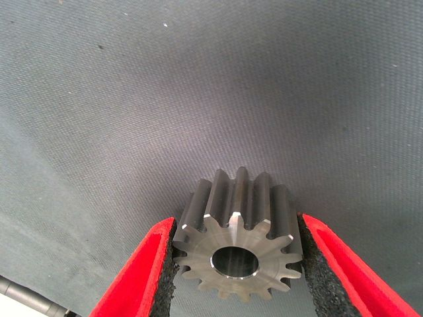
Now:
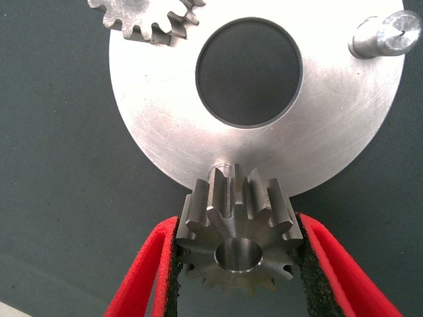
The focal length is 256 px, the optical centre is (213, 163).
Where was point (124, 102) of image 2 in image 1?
out of view
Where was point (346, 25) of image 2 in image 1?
out of view
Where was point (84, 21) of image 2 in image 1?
out of view
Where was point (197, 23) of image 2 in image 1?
out of view
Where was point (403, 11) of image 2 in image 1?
out of view
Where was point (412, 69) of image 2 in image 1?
out of view
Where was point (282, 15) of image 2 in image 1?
out of view
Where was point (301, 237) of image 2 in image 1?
on the gripper
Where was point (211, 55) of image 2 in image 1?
out of view
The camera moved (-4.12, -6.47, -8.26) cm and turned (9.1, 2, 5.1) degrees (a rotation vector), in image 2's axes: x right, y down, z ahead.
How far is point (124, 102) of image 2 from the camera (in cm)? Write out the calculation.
Same point in image 1: out of view, so can't triangulate
Estimated depth ≈ 12.9 cm
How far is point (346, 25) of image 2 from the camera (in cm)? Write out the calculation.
Same point in image 1: out of view, so can't triangulate
Estimated depth ≈ 10.6 cm
